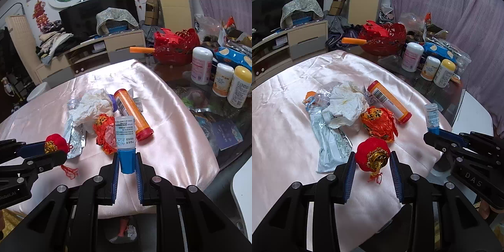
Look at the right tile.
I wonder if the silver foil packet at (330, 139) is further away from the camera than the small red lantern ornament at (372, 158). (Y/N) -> Y
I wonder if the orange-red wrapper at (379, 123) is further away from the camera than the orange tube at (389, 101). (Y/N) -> N
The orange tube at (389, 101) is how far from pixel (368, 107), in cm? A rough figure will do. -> approx 4cm
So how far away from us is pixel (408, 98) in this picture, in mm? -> I'd estimate 279mm.
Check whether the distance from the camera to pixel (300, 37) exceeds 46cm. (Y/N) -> Y
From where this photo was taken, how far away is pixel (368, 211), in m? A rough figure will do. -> About 0.14m.
